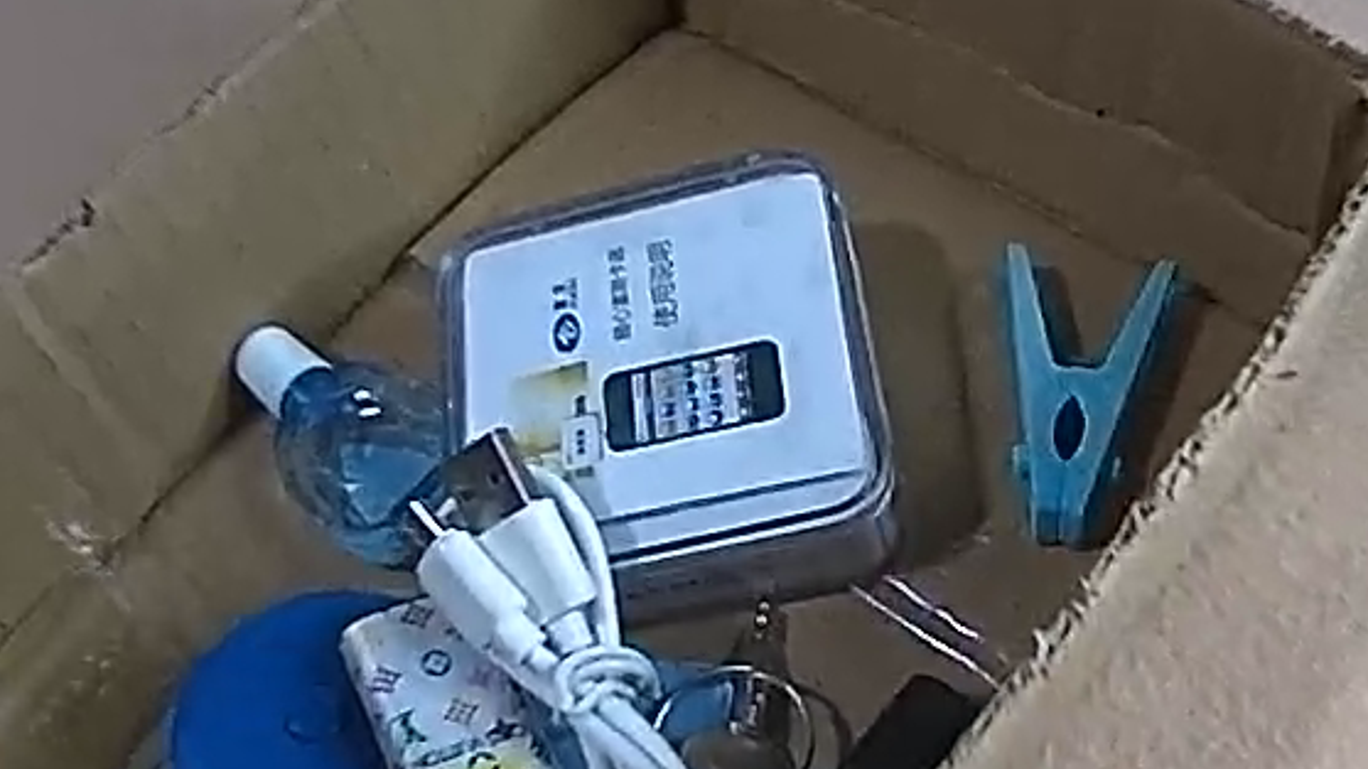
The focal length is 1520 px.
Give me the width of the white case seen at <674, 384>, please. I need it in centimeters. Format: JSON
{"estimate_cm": 6.6}
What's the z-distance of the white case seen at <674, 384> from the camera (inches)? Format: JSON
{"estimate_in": 9.2}
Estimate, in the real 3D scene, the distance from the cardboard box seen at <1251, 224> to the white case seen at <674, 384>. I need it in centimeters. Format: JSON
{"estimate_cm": 10.2}
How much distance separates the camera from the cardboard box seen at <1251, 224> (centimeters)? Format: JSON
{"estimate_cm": 24.5}
